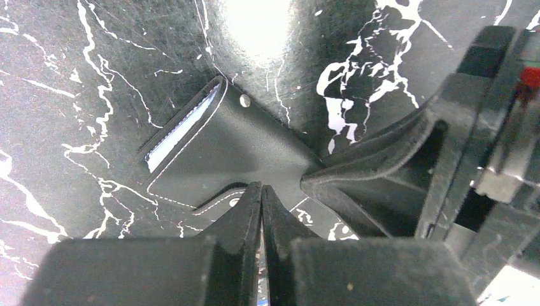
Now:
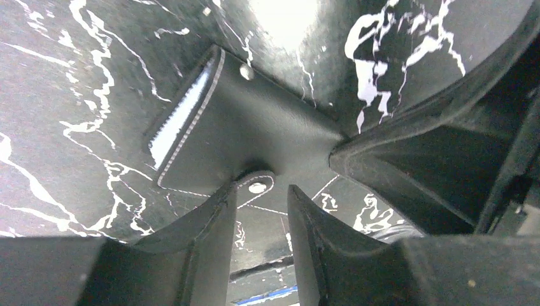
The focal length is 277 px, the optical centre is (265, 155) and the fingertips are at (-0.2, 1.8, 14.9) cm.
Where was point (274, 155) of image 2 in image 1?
[256, 173]
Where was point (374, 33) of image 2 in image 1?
[341, 76]
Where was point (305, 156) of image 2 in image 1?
[282, 177]
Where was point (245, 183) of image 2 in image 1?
[226, 197]
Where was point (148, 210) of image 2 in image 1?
[136, 223]
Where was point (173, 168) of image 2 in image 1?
[166, 177]
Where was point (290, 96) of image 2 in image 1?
[276, 123]
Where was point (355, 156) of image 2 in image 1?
[320, 185]
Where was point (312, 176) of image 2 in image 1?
[288, 195]
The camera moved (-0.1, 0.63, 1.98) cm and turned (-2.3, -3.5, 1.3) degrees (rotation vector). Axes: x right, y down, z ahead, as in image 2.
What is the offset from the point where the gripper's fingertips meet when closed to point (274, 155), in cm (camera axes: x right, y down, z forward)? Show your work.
Match in image 1: (256, 173)
Lens distortion: small
Corrected for the turn = (256, 173) rotated by (2.3, 3.5, -1.3) degrees = (273, 162)
Parallax in y = 162 - 155 = 7 px, too small to triangulate
Depth: about 14.7 cm
Right of the camera = (x - centre x) * depth / focal length = (274 - 265) * 14.7 / 277 = 0.5 cm
Down from the camera = (y - centre y) * depth / focal length = (155 - 155) * 14.7 / 277 = 0.0 cm
Offset = (right, down, depth) - fingertips = (0.5, 0.0, 14.7) - (-0.2, 1.8, 14.9) = (0.7, -1.8, -0.2) cm
Between the fingers? maybe
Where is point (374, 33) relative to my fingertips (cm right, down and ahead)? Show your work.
Match in image 1: (341, 76)
Lens distortion: small
Corrected for the turn = (341, 76) rotated by (2.3, 3.5, -1.3) degrees = (359, 60)
Parallax in y = 60 - 33 = 27 px
Pixels from centre = 60 - 155 = -95 px
Depth = (focal length * move down - pixels from centre * move ahead) / parallax = (277 * 0.63 - (-95) * 1.98) / 27 = (174.51 - (-188.1)) / 27 = 362.61 / 27 = 13.4 cm
Right of the camera: about 5.4 cm
Down from the camera: about -6.0 cm
Offset = (right, down, depth) - fingertips = (5.4, -6.0, 13.4) - (-0.2, 1.8, 14.9) = (5.6, -7.8, -1.5) cm
Between the fingers? no
